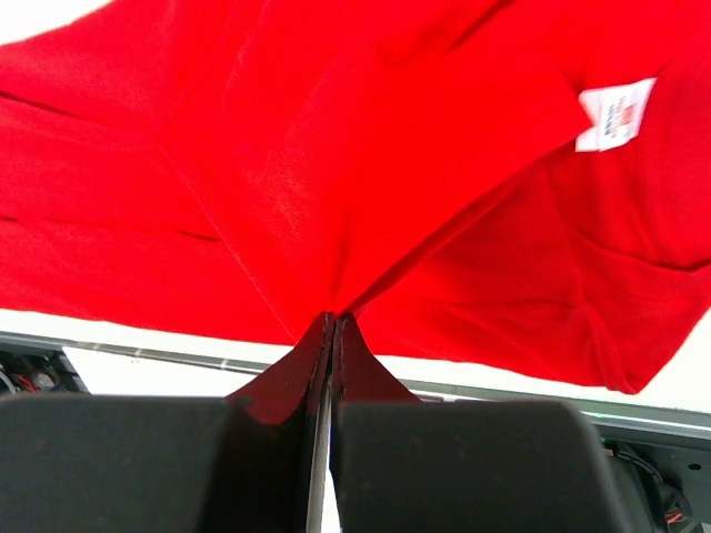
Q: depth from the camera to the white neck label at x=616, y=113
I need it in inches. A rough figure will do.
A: 7 in
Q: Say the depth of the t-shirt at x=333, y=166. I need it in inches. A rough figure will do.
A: 9 in
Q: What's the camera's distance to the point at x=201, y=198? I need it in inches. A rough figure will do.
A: 11 in
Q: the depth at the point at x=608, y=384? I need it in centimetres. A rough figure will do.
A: 25 cm
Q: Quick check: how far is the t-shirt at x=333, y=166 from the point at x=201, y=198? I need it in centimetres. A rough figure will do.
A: 9 cm
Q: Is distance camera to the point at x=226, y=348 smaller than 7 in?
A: no
